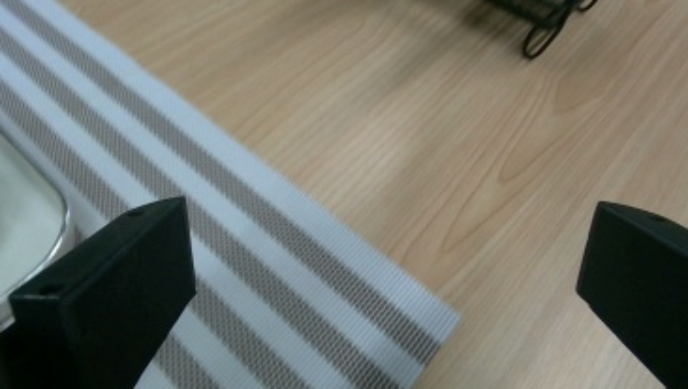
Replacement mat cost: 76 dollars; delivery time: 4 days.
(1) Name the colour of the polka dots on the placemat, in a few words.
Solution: No polka dots; it has grey-brown stripes.
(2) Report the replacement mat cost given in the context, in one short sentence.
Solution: The replacement mat costs 76 dollars.
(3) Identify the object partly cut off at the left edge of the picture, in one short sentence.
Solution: It is a pale tray or dish with a shiny silver rim.
(4) Check which of the white tray at 14,230 and the point at 23,117 is farther from the camera.
Solution: The point at 23,117.
(5) Of the striped placemat at 260,286 and the point at 384,136, which is a longer way from the camera?
Solution: The point at 384,136.
(6) Taking depth into account, what's the distance between the point at 226,83 and the point at 384,136, in millimeters? Roughly is fine.
Solution: 98 millimeters.
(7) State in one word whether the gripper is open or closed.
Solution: Open
